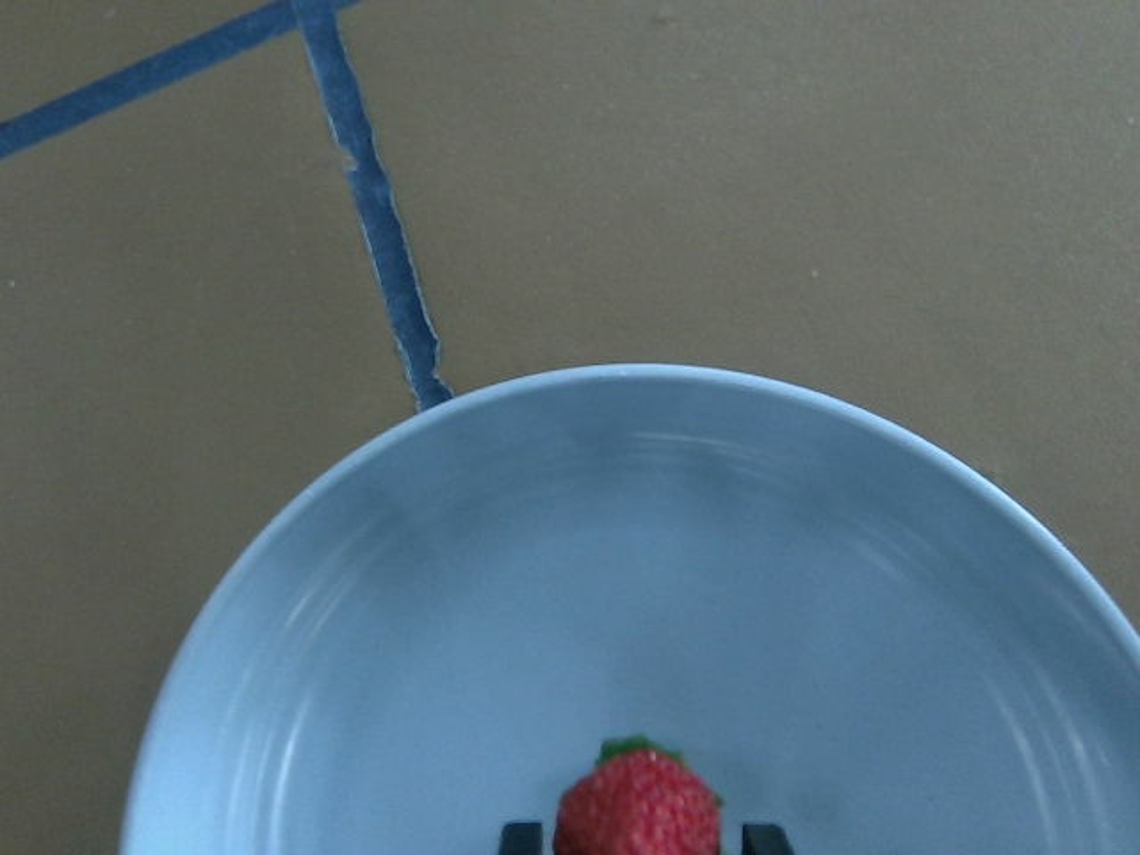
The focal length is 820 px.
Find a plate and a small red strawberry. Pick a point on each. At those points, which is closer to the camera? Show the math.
Plate: pixel (725, 565), depth: about 17.1 cm
Small red strawberry: pixel (638, 806), depth: about 14.4 cm
Compare the depths: 14.4 < 17.1
Closer: small red strawberry
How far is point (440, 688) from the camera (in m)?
0.178
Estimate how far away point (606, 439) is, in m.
0.167
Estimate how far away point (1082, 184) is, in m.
0.174
